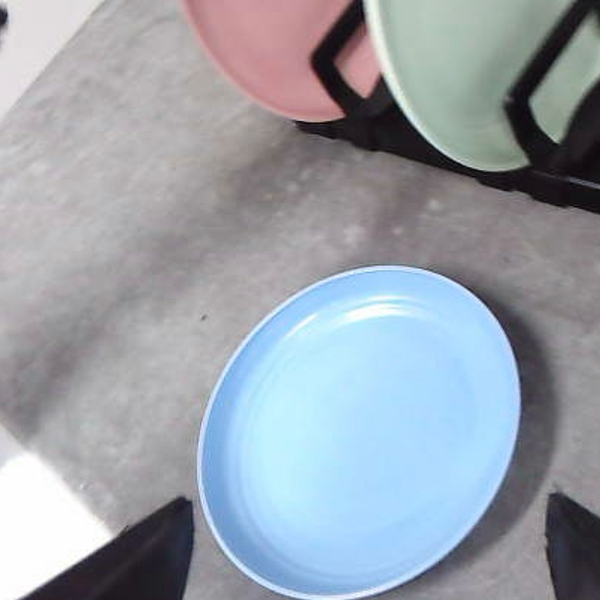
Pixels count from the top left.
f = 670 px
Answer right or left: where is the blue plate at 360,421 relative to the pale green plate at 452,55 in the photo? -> Left
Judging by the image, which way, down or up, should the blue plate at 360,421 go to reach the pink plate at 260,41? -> Up
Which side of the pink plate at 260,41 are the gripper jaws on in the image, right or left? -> Right
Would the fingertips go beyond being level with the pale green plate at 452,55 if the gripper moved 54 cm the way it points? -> Yes
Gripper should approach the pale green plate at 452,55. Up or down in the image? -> Up
